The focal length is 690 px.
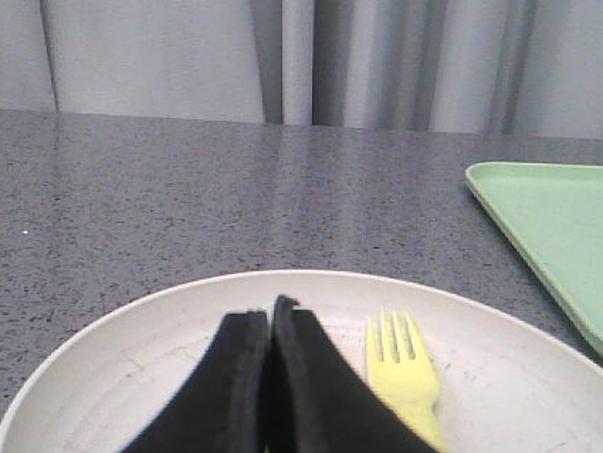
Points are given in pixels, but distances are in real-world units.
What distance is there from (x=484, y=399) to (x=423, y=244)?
15.1cm

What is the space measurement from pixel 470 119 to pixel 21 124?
0.41m

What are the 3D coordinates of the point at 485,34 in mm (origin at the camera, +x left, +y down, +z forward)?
(-164, -171, 624)

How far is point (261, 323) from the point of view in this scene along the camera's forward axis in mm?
115

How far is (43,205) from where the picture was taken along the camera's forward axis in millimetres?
429

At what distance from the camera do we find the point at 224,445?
77mm

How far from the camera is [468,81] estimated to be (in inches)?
25.19

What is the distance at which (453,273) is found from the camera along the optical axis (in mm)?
375

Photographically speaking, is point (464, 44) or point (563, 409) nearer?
point (563, 409)

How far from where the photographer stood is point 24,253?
365 millimetres

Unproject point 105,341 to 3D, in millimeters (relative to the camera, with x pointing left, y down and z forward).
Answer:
(71, 42, 251)

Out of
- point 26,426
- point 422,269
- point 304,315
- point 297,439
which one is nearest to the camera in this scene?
point 297,439

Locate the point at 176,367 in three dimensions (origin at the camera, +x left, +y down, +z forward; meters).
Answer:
(0.048, 0.054, 0.268)

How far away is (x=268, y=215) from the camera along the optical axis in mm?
435

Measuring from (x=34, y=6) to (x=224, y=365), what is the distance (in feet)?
1.92

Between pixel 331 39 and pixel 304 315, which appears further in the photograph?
pixel 331 39

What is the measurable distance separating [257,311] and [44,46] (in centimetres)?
57.1

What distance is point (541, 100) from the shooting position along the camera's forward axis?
66.4cm

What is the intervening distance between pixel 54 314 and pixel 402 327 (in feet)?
0.50

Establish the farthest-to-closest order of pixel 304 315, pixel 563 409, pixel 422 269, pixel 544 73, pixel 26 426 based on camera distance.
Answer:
1. pixel 544 73
2. pixel 422 269
3. pixel 563 409
4. pixel 26 426
5. pixel 304 315

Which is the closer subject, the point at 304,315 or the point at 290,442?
the point at 290,442

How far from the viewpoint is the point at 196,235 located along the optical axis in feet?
1.31

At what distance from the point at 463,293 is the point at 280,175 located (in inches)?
7.59
